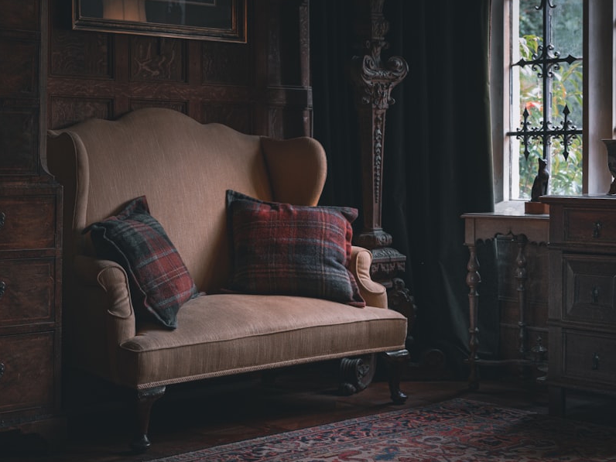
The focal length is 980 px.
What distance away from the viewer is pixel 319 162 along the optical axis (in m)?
4.10

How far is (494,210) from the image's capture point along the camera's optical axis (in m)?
4.51

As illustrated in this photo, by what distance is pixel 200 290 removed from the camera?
12.7ft

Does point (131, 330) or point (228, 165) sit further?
point (228, 165)

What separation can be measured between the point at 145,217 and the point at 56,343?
579mm

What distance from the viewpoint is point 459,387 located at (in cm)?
424

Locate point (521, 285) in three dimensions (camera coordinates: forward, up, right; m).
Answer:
(4.24, -0.23, 0.93)

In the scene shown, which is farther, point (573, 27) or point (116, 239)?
point (573, 27)

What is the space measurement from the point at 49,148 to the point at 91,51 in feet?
1.65

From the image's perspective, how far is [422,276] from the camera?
186 inches

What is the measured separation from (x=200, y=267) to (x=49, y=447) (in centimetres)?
96

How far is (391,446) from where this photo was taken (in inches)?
128

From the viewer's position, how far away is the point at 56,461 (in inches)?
123

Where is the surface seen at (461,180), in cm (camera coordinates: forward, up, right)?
(456, 23, 72)

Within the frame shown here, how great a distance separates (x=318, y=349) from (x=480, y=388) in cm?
101

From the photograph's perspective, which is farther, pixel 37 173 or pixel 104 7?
pixel 104 7

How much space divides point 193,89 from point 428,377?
1651 mm

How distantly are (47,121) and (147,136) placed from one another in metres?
0.38

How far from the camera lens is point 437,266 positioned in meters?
4.62

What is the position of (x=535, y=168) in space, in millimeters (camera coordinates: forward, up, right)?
(4530, 290, 1055)

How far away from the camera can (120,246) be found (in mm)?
3313
